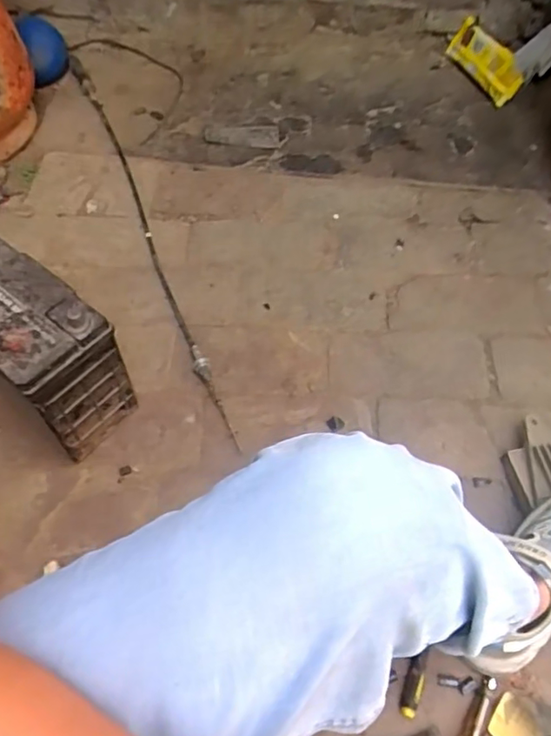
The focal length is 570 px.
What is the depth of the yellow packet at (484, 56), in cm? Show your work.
Endpoints: (458, 30), (517, 92)
Actual size ≈ 16.7 cm
Size in pixels = √((517 − 458)² + (92 − 30)²) = 86 px
Depth = focal length × actual size / size in pixels = 570 × 16.7 / 86 = 110.7 cm
